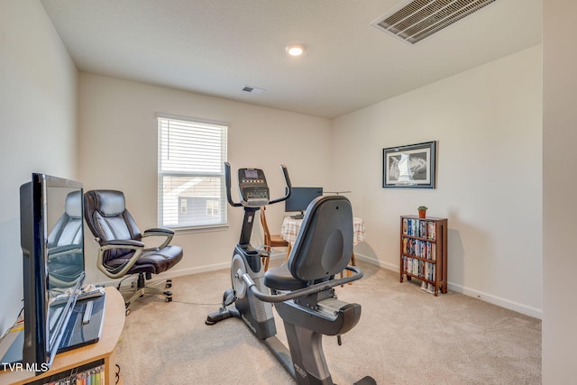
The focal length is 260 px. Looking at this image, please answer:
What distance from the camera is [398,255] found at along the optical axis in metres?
3.49

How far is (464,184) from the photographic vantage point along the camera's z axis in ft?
9.23

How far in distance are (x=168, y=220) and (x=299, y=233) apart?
259cm

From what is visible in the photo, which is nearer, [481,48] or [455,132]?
[481,48]

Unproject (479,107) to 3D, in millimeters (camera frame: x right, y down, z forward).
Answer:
(1994, -886, 2684)

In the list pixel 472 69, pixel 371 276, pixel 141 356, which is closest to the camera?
pixel 141 356

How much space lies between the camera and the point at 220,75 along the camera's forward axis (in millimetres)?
2850

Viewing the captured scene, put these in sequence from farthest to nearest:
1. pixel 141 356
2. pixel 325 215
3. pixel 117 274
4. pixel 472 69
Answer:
pixel 472 69 > pixel 117 274 > pixel 141 356 > pixel 325 215

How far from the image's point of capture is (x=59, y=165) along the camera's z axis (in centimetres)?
212

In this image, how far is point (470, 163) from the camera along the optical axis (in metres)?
2.76

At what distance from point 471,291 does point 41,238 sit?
11.5ft

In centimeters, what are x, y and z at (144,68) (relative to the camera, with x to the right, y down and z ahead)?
(-152, -130, 271)

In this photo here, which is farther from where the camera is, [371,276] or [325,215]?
[371,276]

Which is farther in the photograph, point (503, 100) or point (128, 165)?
point (128, 165)

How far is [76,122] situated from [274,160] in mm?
2434

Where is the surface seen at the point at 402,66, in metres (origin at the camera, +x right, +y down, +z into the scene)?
(1.18, -1.30, 2.65)

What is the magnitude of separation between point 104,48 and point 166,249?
198 cm

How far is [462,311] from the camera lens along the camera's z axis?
2428 mm

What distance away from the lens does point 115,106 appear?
9.68 feet

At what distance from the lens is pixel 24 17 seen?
1495 millimetres

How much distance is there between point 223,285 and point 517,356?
2688mm

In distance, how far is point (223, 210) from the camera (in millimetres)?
3666

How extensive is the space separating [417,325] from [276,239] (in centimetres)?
185
